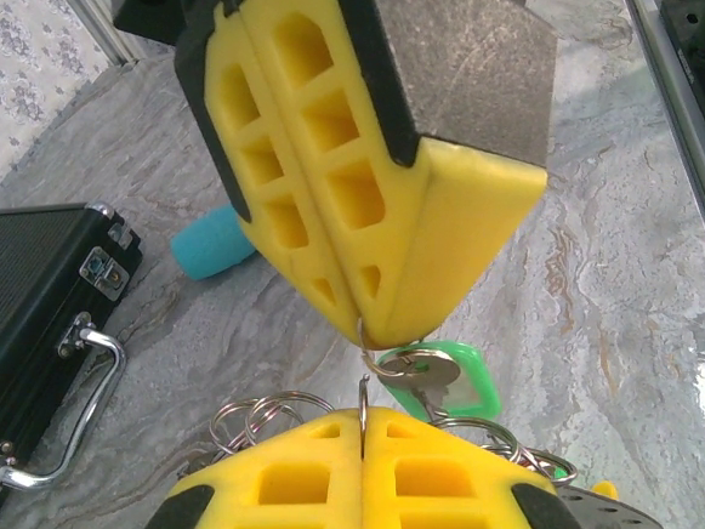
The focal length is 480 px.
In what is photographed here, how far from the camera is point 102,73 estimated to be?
72.4cm

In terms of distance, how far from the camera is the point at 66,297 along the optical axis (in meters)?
0.34

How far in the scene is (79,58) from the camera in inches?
28.61

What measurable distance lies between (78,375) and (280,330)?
0.16 meters

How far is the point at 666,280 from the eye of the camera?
266 mm

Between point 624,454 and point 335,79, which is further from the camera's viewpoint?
point 624,454

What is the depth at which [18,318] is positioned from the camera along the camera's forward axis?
1.037 feet

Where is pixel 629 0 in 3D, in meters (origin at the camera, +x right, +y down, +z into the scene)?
(0.261, -0.249, 0.440)

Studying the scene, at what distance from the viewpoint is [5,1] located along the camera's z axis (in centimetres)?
62.5

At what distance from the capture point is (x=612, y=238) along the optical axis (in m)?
0.29

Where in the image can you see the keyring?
(362, 391)

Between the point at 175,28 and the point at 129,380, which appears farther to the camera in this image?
the point at 129,380

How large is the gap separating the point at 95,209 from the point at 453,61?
36.9 cm

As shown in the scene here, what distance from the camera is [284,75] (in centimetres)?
7.4

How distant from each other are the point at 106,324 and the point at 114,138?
0.30 metres

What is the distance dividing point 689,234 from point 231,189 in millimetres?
290

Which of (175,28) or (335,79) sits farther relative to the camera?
(175,28)

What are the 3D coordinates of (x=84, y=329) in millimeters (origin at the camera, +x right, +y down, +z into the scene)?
(-192, 46, 339)
